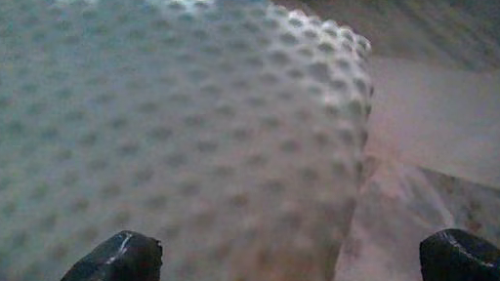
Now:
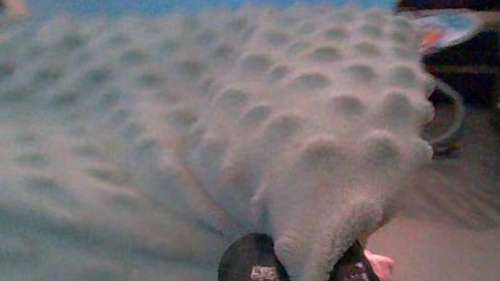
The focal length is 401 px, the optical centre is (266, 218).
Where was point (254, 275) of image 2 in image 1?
moved
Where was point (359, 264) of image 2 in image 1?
on the gripper
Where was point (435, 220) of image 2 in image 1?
[436, 62]
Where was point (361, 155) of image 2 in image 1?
moved
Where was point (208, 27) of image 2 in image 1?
out of view
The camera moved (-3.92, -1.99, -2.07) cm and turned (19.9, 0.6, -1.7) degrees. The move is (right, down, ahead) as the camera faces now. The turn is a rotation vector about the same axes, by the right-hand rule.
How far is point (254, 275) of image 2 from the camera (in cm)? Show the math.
In image 1: it moved, so can't triangulate
Depth ≈ 6.7 cm
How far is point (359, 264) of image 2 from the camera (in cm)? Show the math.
In image 1: it moves with the camera, so can't triangulate
Depth ≈ 7.1 cm
